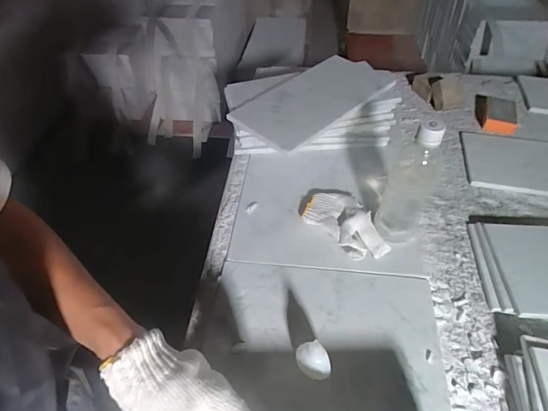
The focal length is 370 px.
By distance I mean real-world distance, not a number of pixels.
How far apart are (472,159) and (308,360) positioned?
545mm

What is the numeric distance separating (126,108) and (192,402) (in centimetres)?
173.8

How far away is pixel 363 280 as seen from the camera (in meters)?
0.541

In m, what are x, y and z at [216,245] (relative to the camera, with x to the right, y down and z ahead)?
(-0.094, 0.066, 0.601)

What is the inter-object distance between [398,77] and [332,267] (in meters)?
0.608

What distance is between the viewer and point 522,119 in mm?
825

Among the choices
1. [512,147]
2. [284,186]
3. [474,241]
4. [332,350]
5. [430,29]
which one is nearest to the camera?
[332,350]

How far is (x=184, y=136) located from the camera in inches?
70.51

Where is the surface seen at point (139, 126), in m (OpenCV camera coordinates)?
(-0.659, -0.387, 1.804)

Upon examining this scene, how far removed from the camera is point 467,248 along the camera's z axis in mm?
590

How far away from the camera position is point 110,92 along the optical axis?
175.5 centimetres

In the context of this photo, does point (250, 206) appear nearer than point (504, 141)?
Yes

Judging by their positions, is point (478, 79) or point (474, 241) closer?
point (474, 241)

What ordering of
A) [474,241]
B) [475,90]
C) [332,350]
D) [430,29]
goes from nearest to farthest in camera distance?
1. [332,350]
2. [474,241]
3. [475,90]
4. [430,29]

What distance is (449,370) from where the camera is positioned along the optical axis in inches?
18.32

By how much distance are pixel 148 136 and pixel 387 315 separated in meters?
1.537

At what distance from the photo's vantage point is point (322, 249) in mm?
572

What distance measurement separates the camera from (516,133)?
0.795 m

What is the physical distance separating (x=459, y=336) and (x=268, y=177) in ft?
1.287

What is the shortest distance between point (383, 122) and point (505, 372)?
0.468 meters

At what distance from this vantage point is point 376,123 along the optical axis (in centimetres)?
73.2

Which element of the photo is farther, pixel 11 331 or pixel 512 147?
pixel 512 147

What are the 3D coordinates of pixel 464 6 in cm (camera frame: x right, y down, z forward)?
(95.2, -99.4, 183.5)
